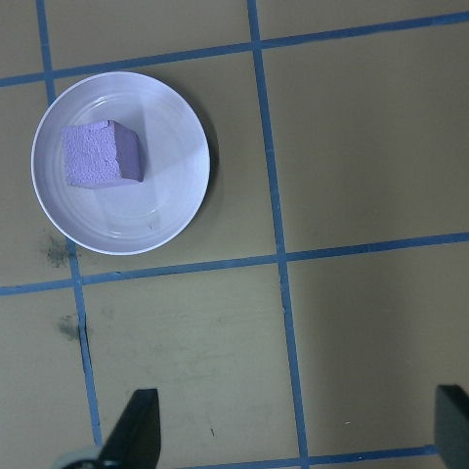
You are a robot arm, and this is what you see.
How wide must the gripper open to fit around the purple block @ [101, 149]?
7.5 centimeters
